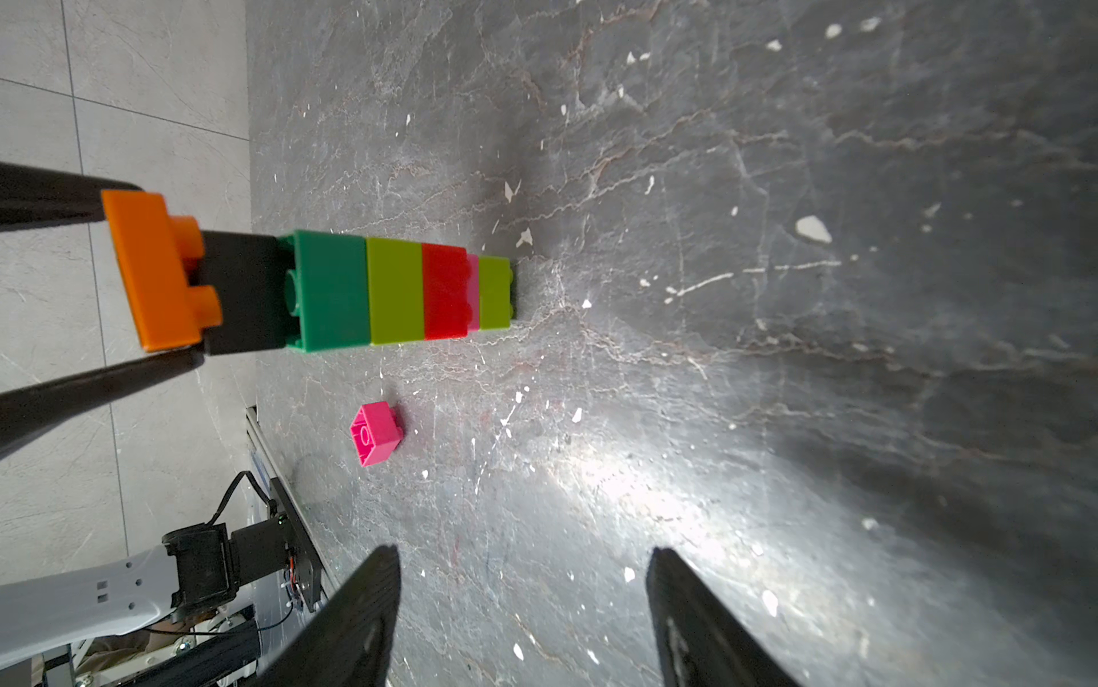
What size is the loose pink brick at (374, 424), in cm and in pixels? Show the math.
Physical span ≈ 4.0 cm
Edge pixels: (368, 404), (386, 460)
Span in pixels = √((386 - 368)² + (460 - 404)²) = 59 px
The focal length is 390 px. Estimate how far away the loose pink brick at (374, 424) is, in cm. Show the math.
Distance from the camera = focal length · physical span / span in pixels = 390 · 4.0 / 59 = 26.4 cm
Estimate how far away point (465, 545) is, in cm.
23.6
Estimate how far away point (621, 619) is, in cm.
16.0
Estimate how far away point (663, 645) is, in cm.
8.6
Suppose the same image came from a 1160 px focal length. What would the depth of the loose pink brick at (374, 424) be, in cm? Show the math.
Distance from the camera = focal length · physical span / span in pixels = 1160 · 4.0 / 59 = 78.6 cm
